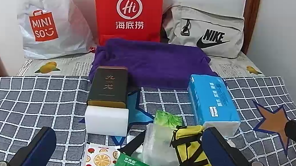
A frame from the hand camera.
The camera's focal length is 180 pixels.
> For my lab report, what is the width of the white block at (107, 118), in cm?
About 8.0 cm
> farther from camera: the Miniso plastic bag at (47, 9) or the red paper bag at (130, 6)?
The red paper bag
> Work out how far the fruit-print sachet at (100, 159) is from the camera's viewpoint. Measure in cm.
About 28.0 cm
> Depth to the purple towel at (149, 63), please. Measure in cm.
About 55.4 cm
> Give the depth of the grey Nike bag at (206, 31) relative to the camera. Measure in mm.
About 577 mm
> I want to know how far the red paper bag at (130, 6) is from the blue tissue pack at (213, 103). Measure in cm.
About 40.1 cm
